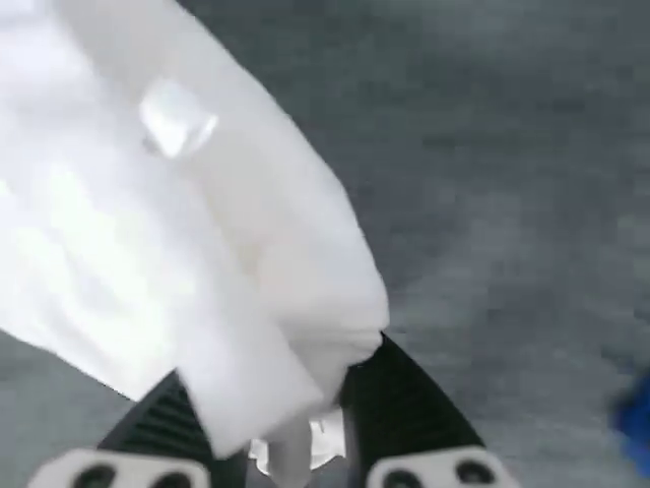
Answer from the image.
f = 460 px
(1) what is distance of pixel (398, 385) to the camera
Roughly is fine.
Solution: about 10 centimetres
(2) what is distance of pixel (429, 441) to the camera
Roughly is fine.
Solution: about 8 centimetres
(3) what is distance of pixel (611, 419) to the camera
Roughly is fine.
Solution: about 23 centimetres
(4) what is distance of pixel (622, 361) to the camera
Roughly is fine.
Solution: about 21 centimetres
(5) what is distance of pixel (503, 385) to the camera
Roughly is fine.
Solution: about 22 centimetres
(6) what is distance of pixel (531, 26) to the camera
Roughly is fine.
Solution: about 16 centimetres
